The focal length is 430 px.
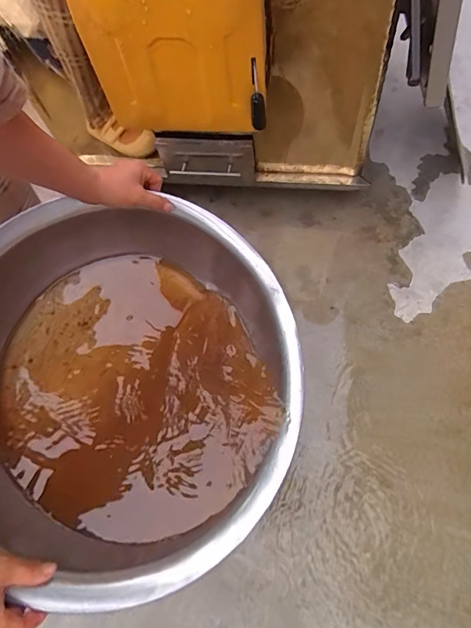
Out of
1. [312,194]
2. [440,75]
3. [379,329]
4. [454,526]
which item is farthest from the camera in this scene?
[312,194]

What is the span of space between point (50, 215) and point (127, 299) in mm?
170

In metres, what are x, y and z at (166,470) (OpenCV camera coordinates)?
(-0.083, 0.179, 0.622)

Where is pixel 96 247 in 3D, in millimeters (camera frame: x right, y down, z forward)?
(-193, -105, 609)

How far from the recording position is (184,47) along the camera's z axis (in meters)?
0.532

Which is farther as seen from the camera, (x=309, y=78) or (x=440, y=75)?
(x=309, y=78)

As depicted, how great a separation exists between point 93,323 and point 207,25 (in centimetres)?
45.4

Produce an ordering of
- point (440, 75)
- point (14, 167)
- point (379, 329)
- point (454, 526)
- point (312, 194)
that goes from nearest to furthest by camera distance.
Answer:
point (14, 167), point (440, 75), point (454, 526), point (379, 329), point (312, 194)

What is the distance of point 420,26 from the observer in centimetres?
54.8

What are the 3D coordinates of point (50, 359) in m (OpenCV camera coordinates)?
(-0.255, 0.046, 0.652)

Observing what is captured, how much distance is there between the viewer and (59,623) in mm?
821

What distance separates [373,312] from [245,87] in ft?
1.750

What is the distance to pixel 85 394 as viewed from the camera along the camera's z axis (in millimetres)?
651

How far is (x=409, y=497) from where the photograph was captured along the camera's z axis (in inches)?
32.17

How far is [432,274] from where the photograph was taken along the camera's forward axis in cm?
91.0

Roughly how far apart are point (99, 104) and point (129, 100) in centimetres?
34.5

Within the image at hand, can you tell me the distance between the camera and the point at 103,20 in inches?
19.99

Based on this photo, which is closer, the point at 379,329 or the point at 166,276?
the point at 166,276

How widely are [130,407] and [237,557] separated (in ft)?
1.102

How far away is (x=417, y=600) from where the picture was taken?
780mm

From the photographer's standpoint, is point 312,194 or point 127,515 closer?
point 127,515

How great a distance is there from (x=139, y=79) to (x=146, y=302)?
1.115 feet

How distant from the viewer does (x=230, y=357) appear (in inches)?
26.53
